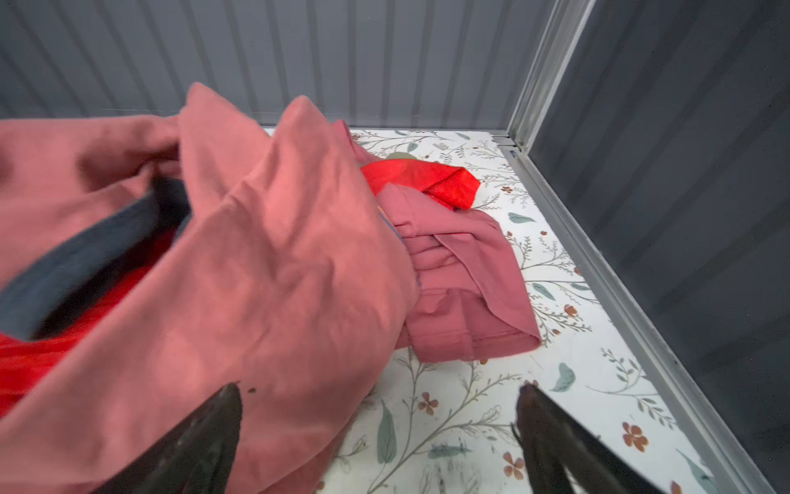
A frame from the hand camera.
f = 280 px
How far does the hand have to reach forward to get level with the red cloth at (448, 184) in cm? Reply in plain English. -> It's 20.9 centimetres.
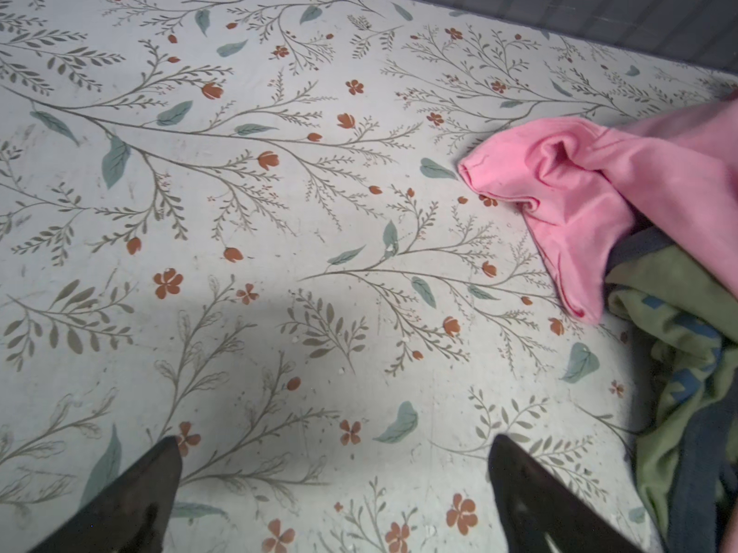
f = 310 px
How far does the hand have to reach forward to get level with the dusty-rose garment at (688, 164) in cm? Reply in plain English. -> It's 13.2 centimetres.
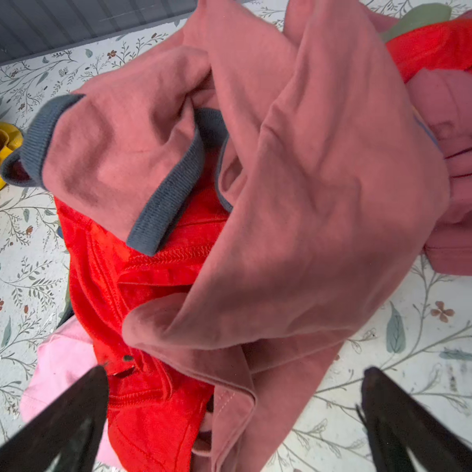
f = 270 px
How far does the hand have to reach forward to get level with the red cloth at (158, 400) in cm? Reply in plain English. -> It's 4.6 centimetres.
